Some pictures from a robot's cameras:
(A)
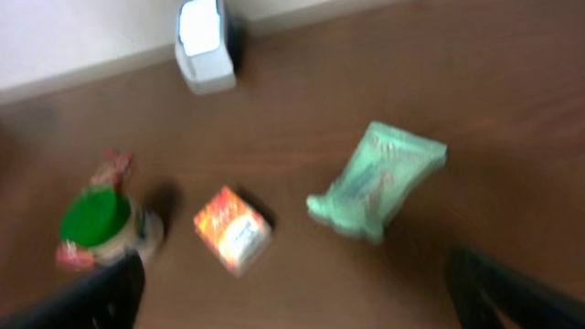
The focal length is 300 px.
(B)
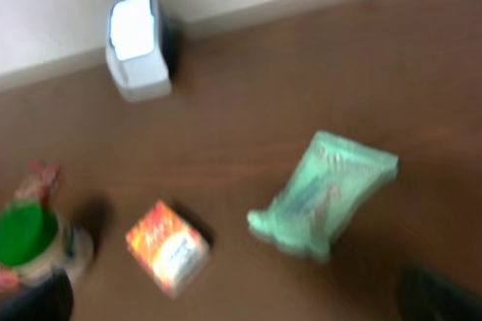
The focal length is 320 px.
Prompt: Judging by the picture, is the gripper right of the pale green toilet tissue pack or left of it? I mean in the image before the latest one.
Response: Left

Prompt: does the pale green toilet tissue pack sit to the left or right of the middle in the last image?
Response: Right

